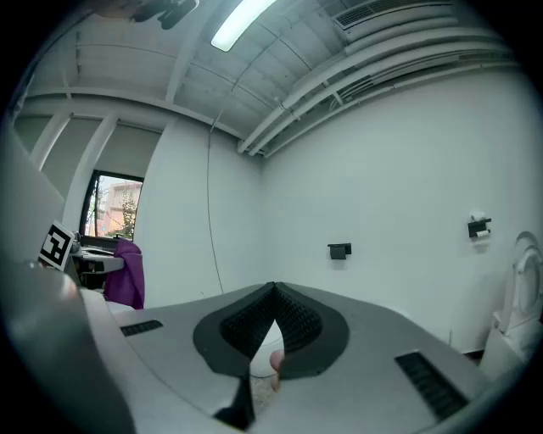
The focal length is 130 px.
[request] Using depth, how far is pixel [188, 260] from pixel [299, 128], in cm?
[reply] around 215.7 centimetres
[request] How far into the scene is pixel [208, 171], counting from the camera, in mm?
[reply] around 1504 millimetres
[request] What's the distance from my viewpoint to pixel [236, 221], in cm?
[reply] around 165.1 centimetres
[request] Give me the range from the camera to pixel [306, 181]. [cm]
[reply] around 145.3 centimetres
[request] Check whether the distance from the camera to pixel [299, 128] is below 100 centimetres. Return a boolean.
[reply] false
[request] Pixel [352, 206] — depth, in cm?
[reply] around 104.5 centimetres
